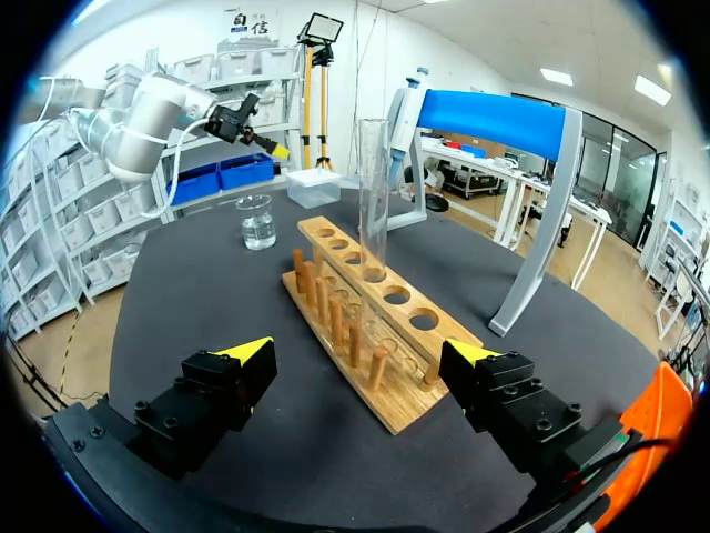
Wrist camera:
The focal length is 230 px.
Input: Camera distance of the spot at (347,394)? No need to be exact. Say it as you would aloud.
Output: one hundred eighty-eight millimetres
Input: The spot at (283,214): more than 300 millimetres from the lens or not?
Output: yes
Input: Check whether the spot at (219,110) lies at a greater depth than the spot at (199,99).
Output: yes
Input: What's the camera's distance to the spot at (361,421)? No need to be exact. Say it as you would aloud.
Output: one hundred sixty-five millimetres
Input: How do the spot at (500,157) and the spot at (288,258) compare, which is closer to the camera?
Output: the spot at (288,258)
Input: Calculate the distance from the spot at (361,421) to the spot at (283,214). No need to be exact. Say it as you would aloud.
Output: four hundred fifty-nine millimetres
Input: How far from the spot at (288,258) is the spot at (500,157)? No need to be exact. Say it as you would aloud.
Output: three thousand seven hundred ten millimetres
